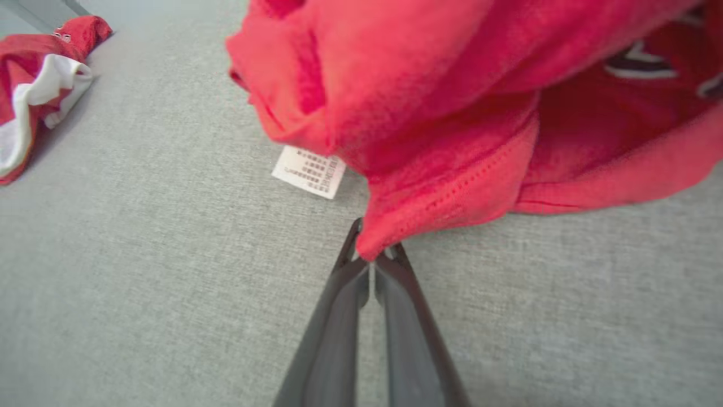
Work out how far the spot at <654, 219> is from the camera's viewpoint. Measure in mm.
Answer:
91
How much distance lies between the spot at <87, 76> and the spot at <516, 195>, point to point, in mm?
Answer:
411
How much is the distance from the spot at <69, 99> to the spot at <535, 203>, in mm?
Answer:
410
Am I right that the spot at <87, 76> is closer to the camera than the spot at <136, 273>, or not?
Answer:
nope
